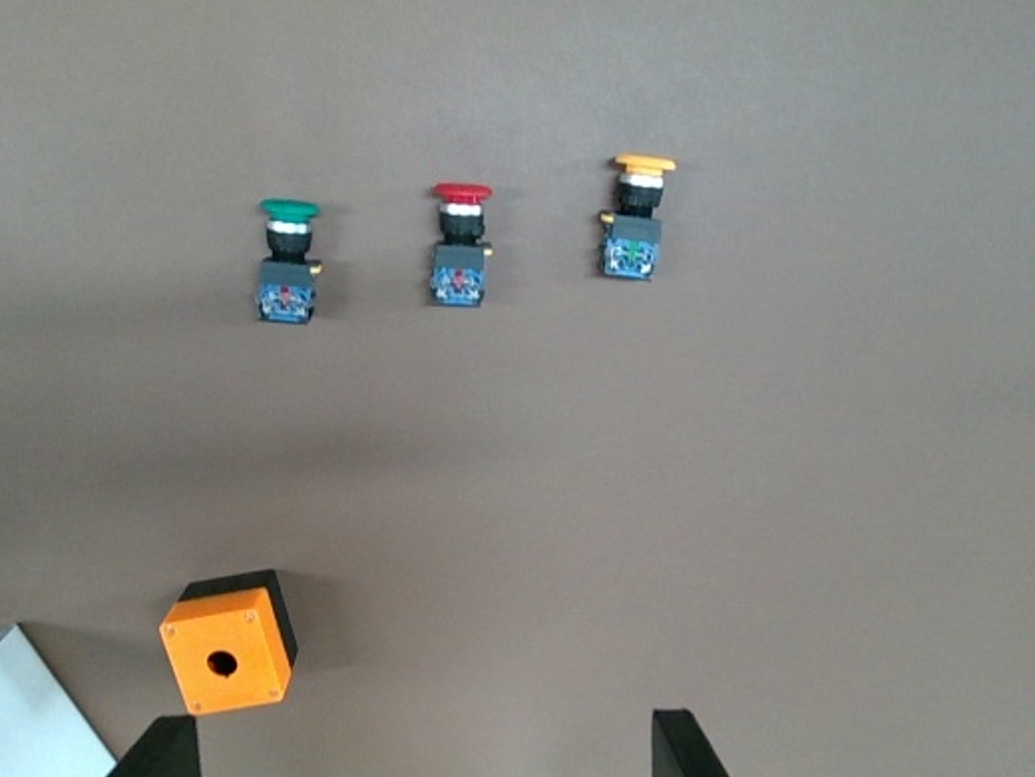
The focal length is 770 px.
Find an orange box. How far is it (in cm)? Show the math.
Position in the image: (229, 646)
Endpoints: (216, 578), (242, 707)
Size in the image = √((242 − 216)² + (707 − 578)²) = 132 px
Actual size ≈ 9.9 cm
Distance from the camera = focal length × actual size ÷ size in the image = 770 × 9.9 ÷ 132 = 57.8 cm
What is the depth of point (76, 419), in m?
0.557
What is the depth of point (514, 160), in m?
0.512
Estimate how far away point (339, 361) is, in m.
0.551
